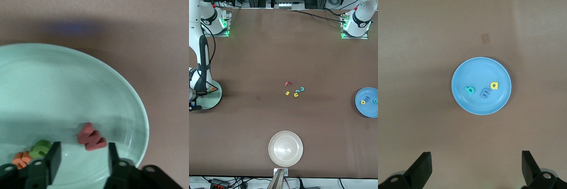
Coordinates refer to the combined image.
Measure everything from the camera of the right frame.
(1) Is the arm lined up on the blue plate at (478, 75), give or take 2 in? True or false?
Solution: False
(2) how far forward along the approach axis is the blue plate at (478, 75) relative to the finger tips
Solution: 36 cm from the fingertips.
